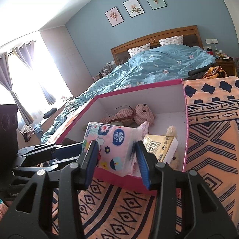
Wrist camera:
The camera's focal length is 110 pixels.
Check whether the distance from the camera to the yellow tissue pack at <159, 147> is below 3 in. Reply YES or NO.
NO.
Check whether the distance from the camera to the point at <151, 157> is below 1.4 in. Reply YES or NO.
NO.
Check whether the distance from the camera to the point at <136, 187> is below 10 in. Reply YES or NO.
YES.
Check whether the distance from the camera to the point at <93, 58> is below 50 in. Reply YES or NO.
NO.
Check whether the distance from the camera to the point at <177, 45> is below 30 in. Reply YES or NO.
NO.
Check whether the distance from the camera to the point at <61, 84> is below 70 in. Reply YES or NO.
NO.
